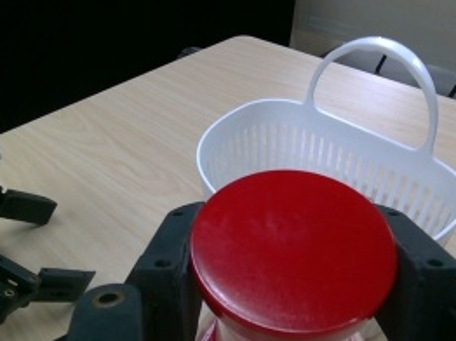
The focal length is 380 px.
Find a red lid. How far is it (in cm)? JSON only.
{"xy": [293, 249], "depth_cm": 7.1}
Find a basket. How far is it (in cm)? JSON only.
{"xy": [277, 134], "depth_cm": 29.3}
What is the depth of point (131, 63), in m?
1.167
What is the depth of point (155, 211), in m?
0.341
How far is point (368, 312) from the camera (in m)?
0.064
